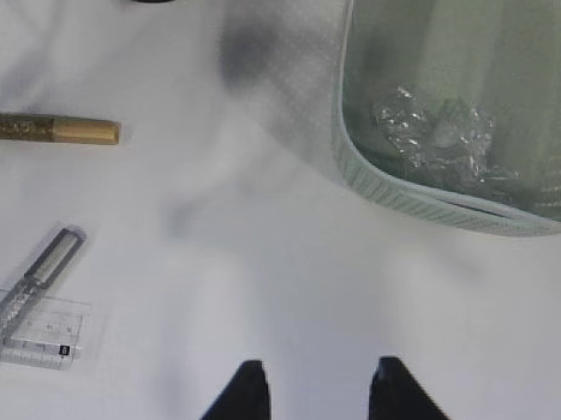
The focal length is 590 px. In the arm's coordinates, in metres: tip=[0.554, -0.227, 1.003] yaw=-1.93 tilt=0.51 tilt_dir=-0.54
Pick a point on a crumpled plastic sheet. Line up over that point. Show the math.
Crumpled plastic sheet: at (441, 131)
Where the gripper would land: (271, 324)
Error right in the image ~ 0.089 m
Error up in the image ~ 0.104 m
Image right, in the arm's axes = (cos(yaw), sin(yaw)) = (cos(-1.93), sin(-1.93)) = (-0.352, -0.936)
Image up, in the arm's axes = (-sin(yaw), cos(yaw)) = (0.936, -0.352)
Move = error right * image right + error up * image up = 0.089 * (-0.352, -0.936) + 0.104 * (0.936, -0.352) = (0.066, -0.120) m
Target = tip + move = (0.554, -0.227) + (0.066, -0.120) = (0.620, -0.347) m
Length of the move = sqrt(0.066**2 + (-0.120)**2) = 0.137 m
Lined up to begin with (within 0.02 m)? 0.137 >= 0.02, so no
